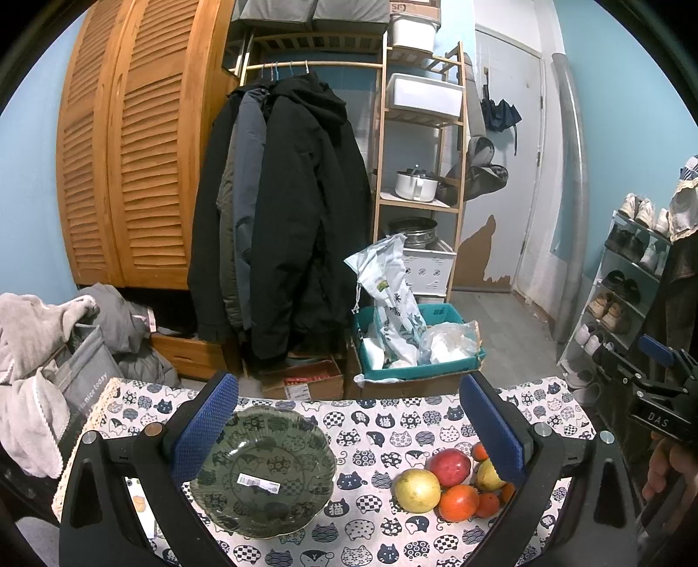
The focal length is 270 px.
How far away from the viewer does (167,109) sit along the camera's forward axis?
475mm

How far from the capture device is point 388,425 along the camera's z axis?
0.465 meters

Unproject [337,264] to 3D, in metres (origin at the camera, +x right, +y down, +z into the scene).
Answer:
(-0.026, -0.077, 0.685)

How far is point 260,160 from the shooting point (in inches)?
21.87

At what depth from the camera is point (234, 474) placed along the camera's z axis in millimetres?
353

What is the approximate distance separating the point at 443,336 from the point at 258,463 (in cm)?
55.2

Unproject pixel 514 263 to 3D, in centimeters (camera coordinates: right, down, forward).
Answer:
(128.7, -23.7, 176.4)

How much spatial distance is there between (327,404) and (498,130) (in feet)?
5.743

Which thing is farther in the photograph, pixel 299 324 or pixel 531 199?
pixel 531 199

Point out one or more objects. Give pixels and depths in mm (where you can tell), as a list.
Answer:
- green glass plate [262,469]
- fruits [449,482]: 324 mm
- cat-print tablecloth [375,419]: 471 mm

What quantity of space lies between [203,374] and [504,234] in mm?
1988

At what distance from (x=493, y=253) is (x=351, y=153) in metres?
1.385

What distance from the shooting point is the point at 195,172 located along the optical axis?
57.4 centimetres

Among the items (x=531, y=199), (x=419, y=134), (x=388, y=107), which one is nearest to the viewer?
(x=388, y=107)

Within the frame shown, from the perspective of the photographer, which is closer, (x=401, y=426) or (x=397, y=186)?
(x=401, y=426)

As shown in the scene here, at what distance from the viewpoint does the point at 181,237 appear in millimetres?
660

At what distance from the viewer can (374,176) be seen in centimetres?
102.2

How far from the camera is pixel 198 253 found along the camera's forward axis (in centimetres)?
61.8
